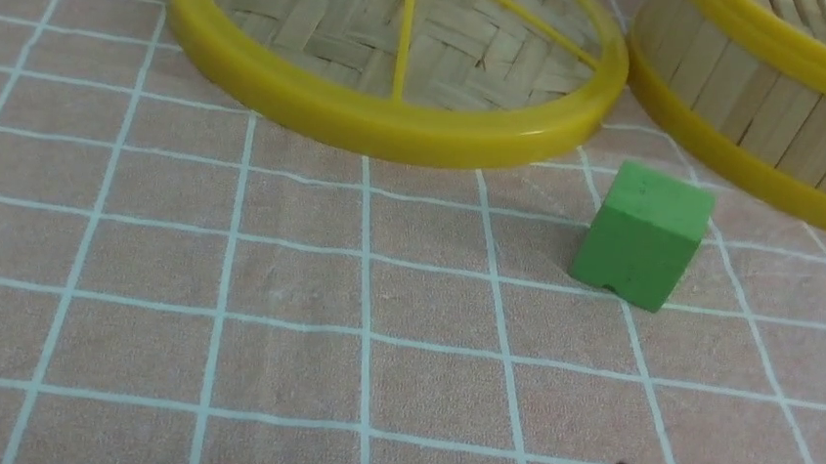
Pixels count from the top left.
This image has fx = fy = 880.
> The small green cube or the pink checked tablecloth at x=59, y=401, which one's closer?
pink checked tablecloth
> Grasp planning: width of the small green cube (mm)? Leave out the unit.
35
